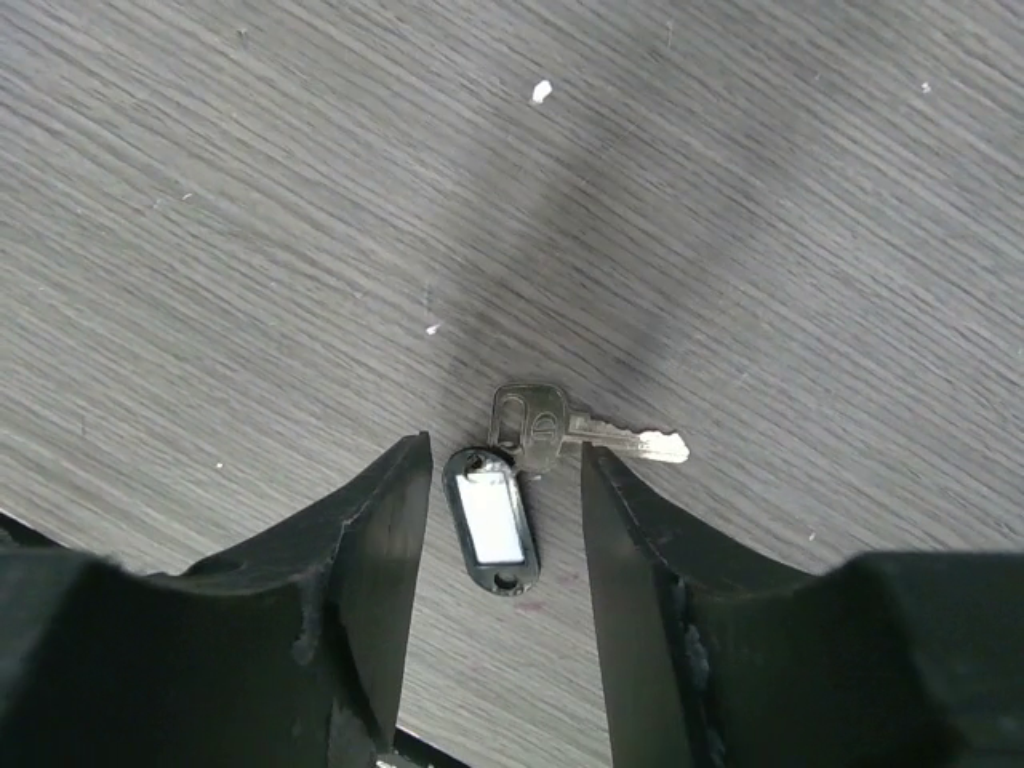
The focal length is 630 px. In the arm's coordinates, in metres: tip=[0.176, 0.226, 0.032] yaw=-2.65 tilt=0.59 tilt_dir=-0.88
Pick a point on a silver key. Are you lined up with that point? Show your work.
Silver key: pixel (564, 426)
Spot straight below the gripper: (513, 430)
Gap right in the image ≈ 0.013 m
Gap up in the image ≈ 0.001 m
Image right, in the arm's axes = (cos(yaw), sin(yaw)) = (cos(-2.65), sin(-2.65)) = (-0.882, -0.472)
Image up, in the arm's axes = (-sin(yaw), cos(yaw)) = (0.472, -0.882)
Move = gap right × image right + gap up × image up = 0.013 × (-0.882, -0.472) + 0.001 × (0.472, -0.882) = (-0.011, -0.007) m
Goal = tip + move = (0.176, 0.226) + (-0.011, -0.007) = (0.165, 0.219) m
Length of the move = √((-0.011)² + (-0.007)²) = 0.013 m
Lined up (within 0.02 m)? 0.013 < 0.02, so yes
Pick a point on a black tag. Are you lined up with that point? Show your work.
Black tag: pixel (488, 524)
Spot straight below the gripper: (513, 430)
Gap right in the image ≈ -0.007 m
Gap up in the image ≈ -0.028 m
Image right, in the arm's axes = (cos(yaw), sin(yaw)) = (cos(-2.65), sin(-2.65)) = (-0.882, -0.472)
Image up, in the arm's axes = (-sin(yaw), cos(yaw)) = (0.472, -0.882)
Move = gap right × image right + gap up × image up = -0.007 × (-0.882, -0.472) + (-0.028) × (0.472, -0.882) = (-0.007, 0.028) m
Goal = tip + move = (0.176, 0.226) + (-0.007, 0.028) = (0.169, 0.254) m
Length of the move = √((-0.007)² + 0.028²) = 0.029 m
Lined up (within 0.02 m)? 0.029 ≥ 0.02, so no
